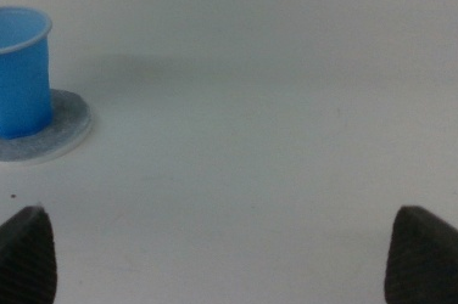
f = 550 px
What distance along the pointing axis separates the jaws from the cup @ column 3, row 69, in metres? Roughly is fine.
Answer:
0.23
